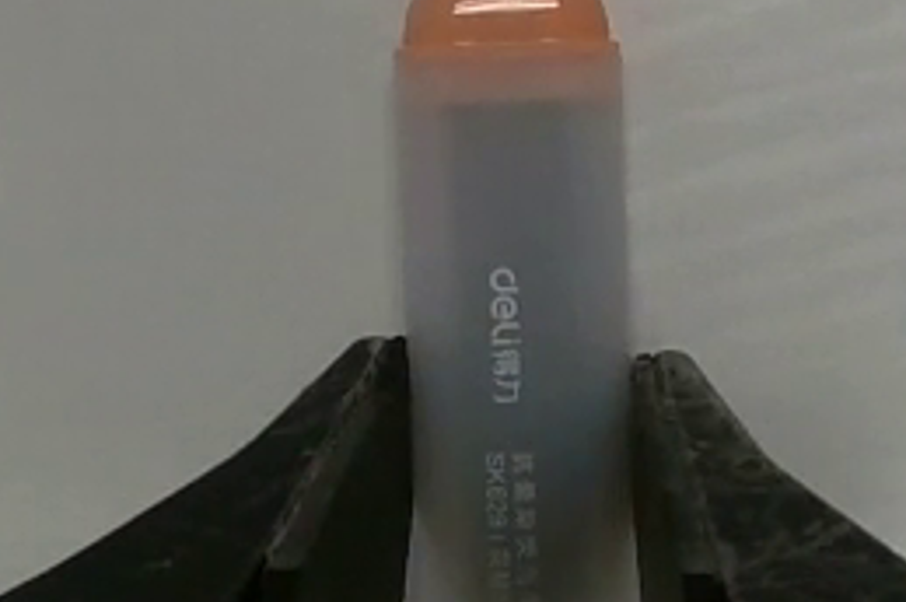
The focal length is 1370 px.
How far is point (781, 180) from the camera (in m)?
0.146
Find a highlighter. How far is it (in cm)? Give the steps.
Pixel: (508, 61)
Edges: (406, 301), (626, 293)
Size in pixels = √((626 − 406)² + (301 − 293)²) = 220 px
Actual size ≈ 2.3 cm
Distance = focal length × actual size / size in pixels = 1370 × 2.3 / 220 = 14.3 cm
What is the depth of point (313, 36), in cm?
14.6
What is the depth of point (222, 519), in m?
0.094
